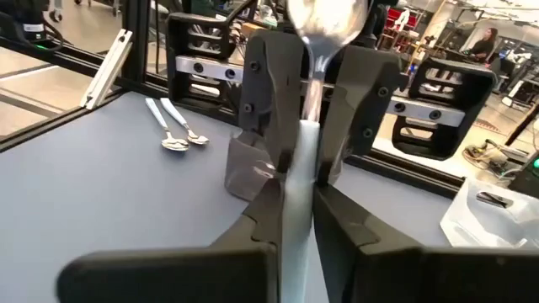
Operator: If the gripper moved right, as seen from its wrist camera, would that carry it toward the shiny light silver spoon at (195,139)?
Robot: No.
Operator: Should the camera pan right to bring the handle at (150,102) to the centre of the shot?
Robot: No.
